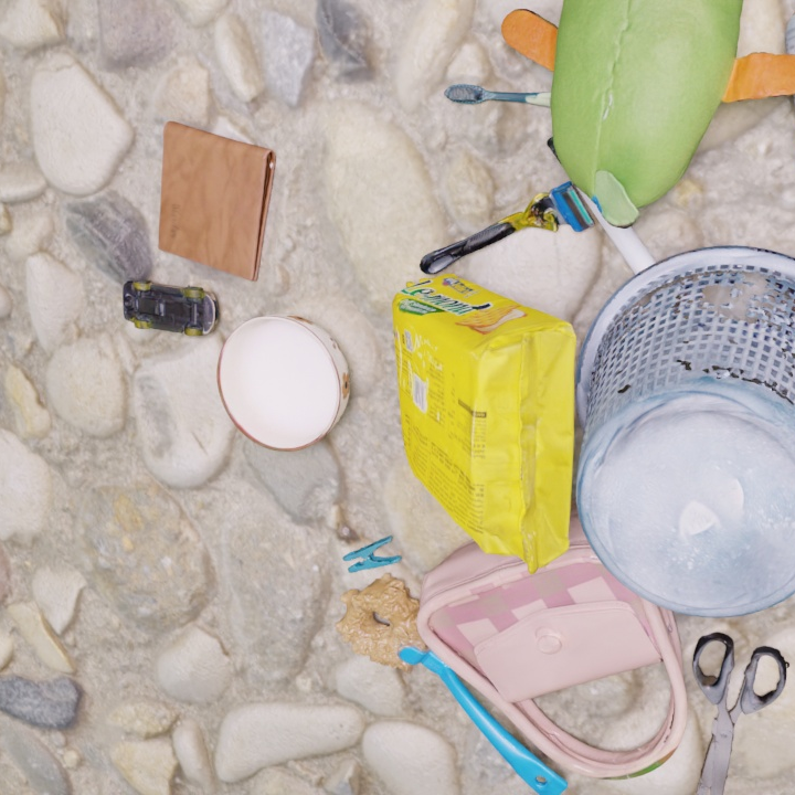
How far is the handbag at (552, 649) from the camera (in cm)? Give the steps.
Endpoints: (461, 547), (672, 754)
Physical size: about 24.0 cm
Apparent size = sqrt((672 - 461)^2 + (754 - 547)^2) = 296 px
Focal length: about 1010 px
Depth = focal length * physical size / apparent size = 1010 * 24.0 / 296 = 81.9 cm
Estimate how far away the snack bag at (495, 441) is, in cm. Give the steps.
Endpoints: (491, 291), (485, 553)
Physical size: about 18.6 cm
Apparent size = sqrt((491 - 485)^2 + (553 - 291)^2) = 262 px
Depth = focal length * physical size / apparent size = 1010 * 18.6 / 262 = 71.7 cm
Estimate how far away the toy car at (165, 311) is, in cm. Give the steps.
Endpoints: (123, 302), (219, 314)
Physical size: about 8.4 cm
Apparent size = sqrt((219 - 123)^2 + (314 - 302)^2) = 97 px
Depth = focal length * physical size / apparent size = 1010 * 8.4 / 97 = 87.5 cm
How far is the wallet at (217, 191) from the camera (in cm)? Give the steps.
Endpoints: (221, 136), (201, 264)
Physical size: about 10.9 cm
Apparent size = sqrt((221 - 201)^2 + (264 - 136)^2) = 130 px
Depth = focal length * physical size / apparent size = 1010 * 10.9 / 130 = 84.7 cm
